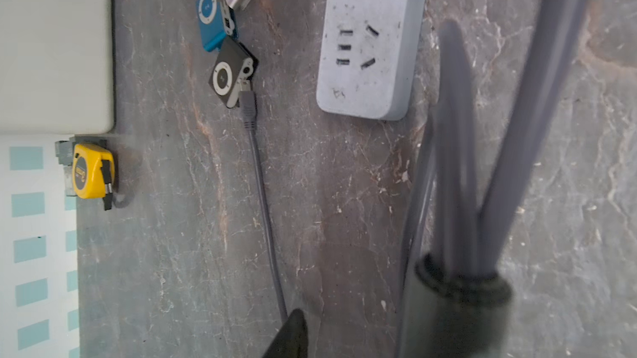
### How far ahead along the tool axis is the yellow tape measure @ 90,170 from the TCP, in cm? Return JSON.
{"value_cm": 21.1}

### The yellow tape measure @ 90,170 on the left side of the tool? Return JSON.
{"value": true}

